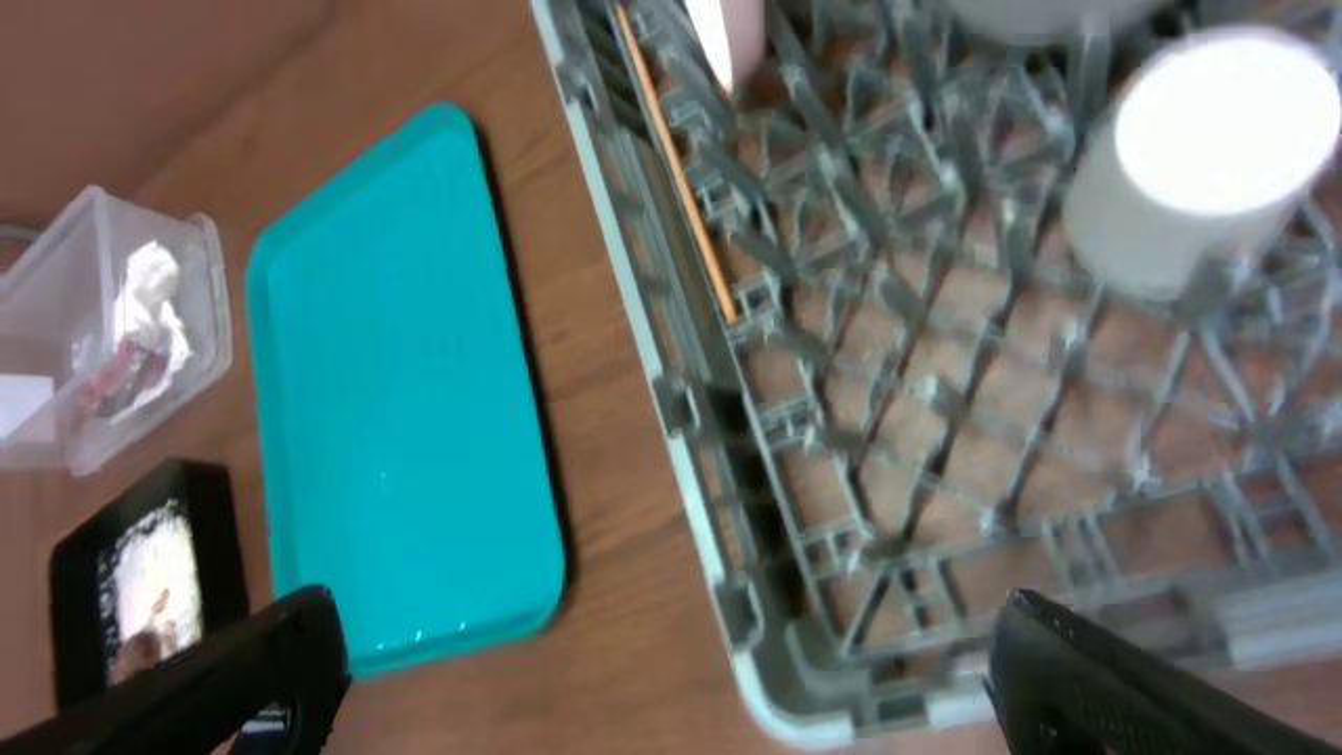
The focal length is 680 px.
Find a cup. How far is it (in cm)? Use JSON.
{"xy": [1204, 156], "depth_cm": 21.3}
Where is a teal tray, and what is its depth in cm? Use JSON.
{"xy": [399, 378], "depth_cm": 54.5}
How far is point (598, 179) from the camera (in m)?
0.350
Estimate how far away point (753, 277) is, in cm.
39.7
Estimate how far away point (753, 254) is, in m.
0.351
